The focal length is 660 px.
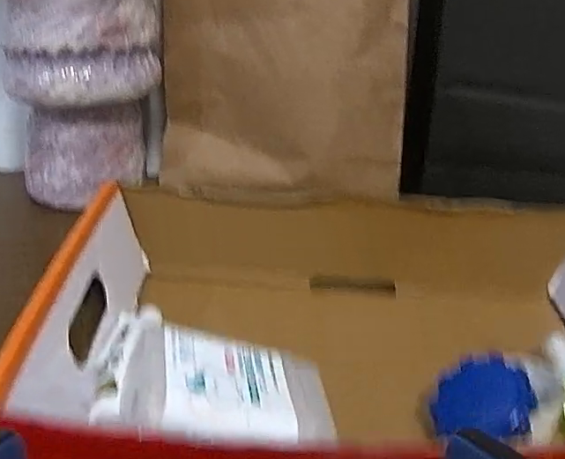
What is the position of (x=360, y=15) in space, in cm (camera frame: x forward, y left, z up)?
(51.2, -6.5, 17.3)

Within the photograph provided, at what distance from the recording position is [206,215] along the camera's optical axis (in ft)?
1.40

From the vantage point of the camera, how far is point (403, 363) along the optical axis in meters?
0.38

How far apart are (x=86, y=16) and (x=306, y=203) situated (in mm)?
219

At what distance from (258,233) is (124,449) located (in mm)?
233

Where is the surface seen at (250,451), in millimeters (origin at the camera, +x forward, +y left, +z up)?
(214, 10, -75)

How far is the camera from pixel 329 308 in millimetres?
423

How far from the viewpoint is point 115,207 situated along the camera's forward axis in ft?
1.31

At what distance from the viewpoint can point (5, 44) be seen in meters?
0.48

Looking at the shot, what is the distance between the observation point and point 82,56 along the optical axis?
0.47 meters

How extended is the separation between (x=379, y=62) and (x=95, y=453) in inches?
15.88

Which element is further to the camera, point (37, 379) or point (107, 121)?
point (107, 121)

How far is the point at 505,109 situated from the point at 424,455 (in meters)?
0.35

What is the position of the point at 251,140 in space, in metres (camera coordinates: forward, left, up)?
(0.553, 0.026, 0.075)

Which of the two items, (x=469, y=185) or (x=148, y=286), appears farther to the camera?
(x=469, y=185)

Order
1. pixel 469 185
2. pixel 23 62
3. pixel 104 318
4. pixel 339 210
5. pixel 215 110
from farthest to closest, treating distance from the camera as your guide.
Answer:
1. pixel 215 110
2. pixel 469 185
3. pixel 23 62
4. pixel 339 210
5. pixel 104 318

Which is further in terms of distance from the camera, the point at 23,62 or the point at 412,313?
the point at 23,62

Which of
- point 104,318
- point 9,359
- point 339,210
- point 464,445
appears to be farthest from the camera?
point 339,210

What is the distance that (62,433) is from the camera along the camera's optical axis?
212 millimetres

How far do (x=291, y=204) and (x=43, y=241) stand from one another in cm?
19.9

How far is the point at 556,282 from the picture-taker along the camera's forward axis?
44.5 cm

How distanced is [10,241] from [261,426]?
0.32 m

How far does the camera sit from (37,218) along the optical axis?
0.52m
